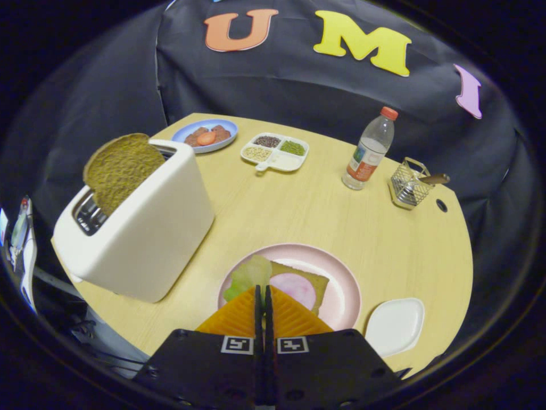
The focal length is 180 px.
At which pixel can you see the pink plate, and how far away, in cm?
(346, 284), 23.6 cm

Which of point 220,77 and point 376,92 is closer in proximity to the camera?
point 376,92

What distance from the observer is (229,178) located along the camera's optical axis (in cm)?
39.7

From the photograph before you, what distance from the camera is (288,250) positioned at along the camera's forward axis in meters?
0.266

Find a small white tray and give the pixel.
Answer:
(395,326)

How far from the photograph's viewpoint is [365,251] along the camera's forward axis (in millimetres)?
298

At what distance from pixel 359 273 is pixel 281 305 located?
0.220 metres

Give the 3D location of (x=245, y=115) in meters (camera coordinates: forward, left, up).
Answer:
(0.695, 0.114, 0.443)

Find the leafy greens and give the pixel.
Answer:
[248, 276]

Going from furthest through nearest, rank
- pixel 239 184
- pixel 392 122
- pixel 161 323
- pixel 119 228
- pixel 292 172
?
1. pixel 292 172
2. pixel 239 184
3. pixel 392 122
4. pixel 161 323
5. pixel 119 228

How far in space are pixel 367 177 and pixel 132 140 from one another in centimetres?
43.7

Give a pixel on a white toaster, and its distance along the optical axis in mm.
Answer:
(143, 228), 147 mm

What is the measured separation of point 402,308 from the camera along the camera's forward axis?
0.681 feet

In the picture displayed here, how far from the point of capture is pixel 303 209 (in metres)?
0.356

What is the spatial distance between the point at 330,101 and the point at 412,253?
632mm

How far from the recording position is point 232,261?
27.0 cm

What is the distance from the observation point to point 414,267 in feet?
0.881

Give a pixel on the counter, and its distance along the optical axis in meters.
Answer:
(299,210), 0.354 meters

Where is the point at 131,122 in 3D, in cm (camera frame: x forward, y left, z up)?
(57.6, 67.1, 45.8)

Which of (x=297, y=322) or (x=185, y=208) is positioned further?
(x=185, y=208)

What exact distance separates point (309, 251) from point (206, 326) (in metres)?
0.210

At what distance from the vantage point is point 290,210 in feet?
1.153

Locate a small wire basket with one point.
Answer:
[408,184]
